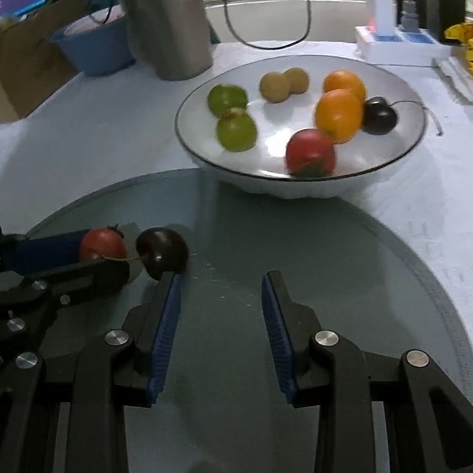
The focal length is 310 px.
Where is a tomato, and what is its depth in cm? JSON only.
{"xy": [102, 244], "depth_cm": 14.7}
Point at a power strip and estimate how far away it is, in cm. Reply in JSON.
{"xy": [400, 40], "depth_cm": 26.2}
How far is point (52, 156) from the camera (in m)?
0.281
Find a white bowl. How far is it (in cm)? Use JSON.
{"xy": [184, 132], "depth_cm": 20.1}
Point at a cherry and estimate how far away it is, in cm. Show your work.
Position in the image: (162, 253)
Endpoints: (139, 258), (187, 245)
Size in the image = sqrt((187 - 139)^2 + (258 - 245)^2) = 50 px
True size ≈ 2.5 cm
Distance from the camera = focal length * true size / size in the image = 310 * 2.5 / 50 = 15.5 cm
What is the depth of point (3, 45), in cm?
31.0
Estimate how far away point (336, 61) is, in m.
0.241
